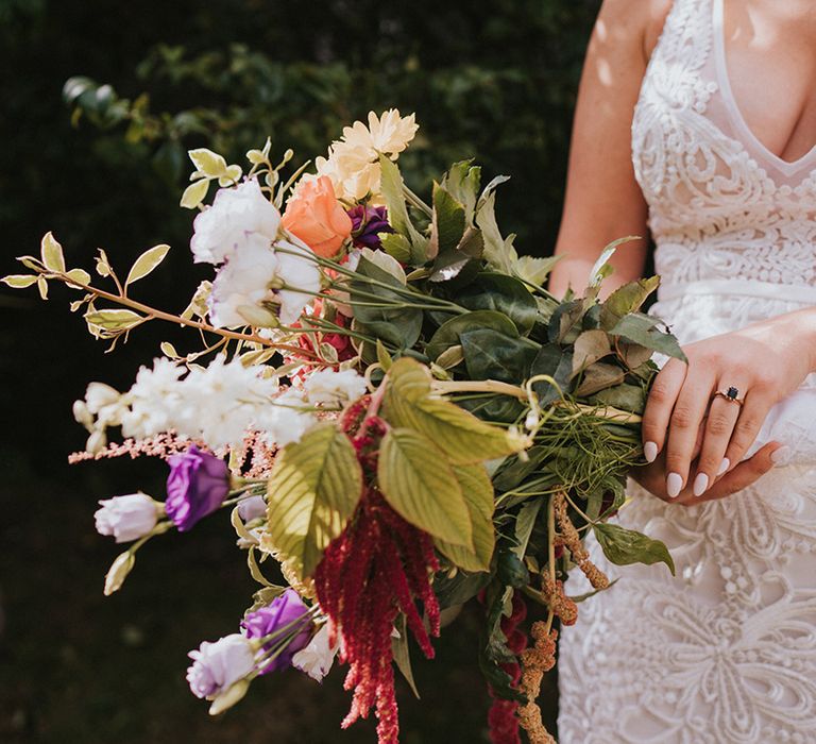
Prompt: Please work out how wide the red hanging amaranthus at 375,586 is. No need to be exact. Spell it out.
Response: Seven centimetres.

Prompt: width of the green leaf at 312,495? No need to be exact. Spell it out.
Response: Five centimetres.

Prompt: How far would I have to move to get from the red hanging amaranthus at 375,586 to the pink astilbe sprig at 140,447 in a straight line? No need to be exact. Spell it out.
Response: Seventeen centimetres.

